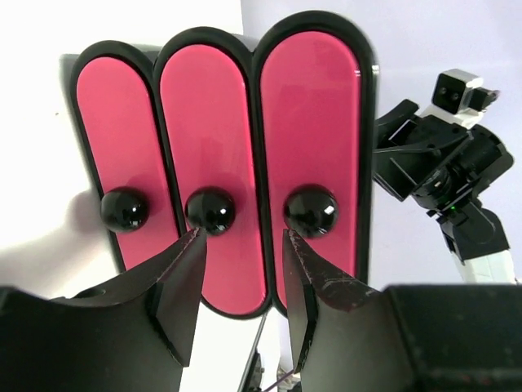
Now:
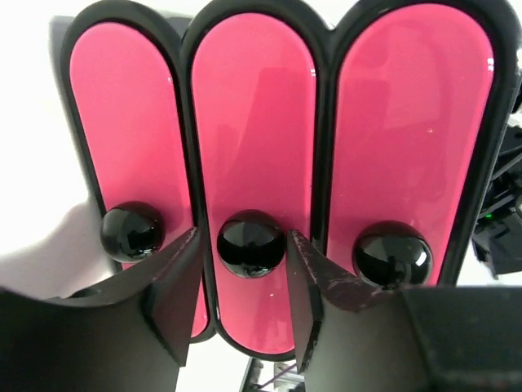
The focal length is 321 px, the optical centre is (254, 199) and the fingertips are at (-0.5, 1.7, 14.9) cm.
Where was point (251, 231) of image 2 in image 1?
[209, 201]
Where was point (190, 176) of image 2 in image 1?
[166, 164]
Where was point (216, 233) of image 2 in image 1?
[184, 203]
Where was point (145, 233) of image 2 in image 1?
[134, 210]
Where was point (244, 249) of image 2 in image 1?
[204, 214]
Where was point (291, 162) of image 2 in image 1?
[235, 147]
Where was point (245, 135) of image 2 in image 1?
[202, 132]
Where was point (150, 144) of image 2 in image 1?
[136, 142]
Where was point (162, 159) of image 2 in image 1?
[145, 154]
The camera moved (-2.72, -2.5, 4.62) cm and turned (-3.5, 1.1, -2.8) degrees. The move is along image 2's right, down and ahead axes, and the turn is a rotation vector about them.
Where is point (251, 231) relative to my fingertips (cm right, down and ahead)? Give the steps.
Same point in image 1: (209, 201)
Lens distortion: small
Corrected for the turn = (209, 201) rotated by (3.5, -1.1, 2.8) degrees = (203, 179)
Shift in y = 179 - 231 = -52 px
Pixels from centre = 179 - 199 = -20 px
Depth = (focal length · move down - pixels from centre · move ahead) / shift = (321 · (-2.5) - (-20) · 4.62) / (-52) = (-802.5 - (-92.4)) / (-52) = -710.1 / (-52) = 13.7 cm
Right of the camera = (x - centre x) · depth / focal length = (251 - 254) · 13.7 / 321 = -0.1 cm
Down from the camera = (y - centre y) · depth / focal length = (231 - 199) · 13.7 / 321 = 1.4 cm
From the fingertips = (right, down, depth) - fingertips = (-0.1, 1.4, 13.7) - (-0.5, 1.7, 14.9) = (0.4, -0.3, -1.2) cm
Between the fingers? maybe
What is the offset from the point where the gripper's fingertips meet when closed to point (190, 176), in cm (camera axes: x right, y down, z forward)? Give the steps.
Same point in image 1: (166, 164)
Lens distortion: small
Corrected for the turn = (166, 164) rotated by (3.5, -1.1, 2.8) degrees = (161, 139)
Shift in y = 139 - 176 = -37 px
Pixels from centre = 139 - 199 = -60 px
Depth = (focal length · move down - pixels from centre · move ahead) / shift = (321 · (-2.5) - (-60) · 4.62) / (-37) = (-802.5 - (-277.2)) / (-37) = -525.3 / (-37) = 14.2 cm
Right of the camera = (x - centre x) · depth / focal length = (190 - 254) · 14.2 / 321 = -2.8 cm
Down from the camera = (y - centre y) · depth / focal length = (176 - 199) · 14.2 / 321 = -1.0 cm
From the fingertips = (right, down, depth) - fingertips = (-2.8, -1.0, 14.2) - (-0.5, 1.7, 14.9) = (-2.3, -2.7, -0.7) cm
Between the fingers? no
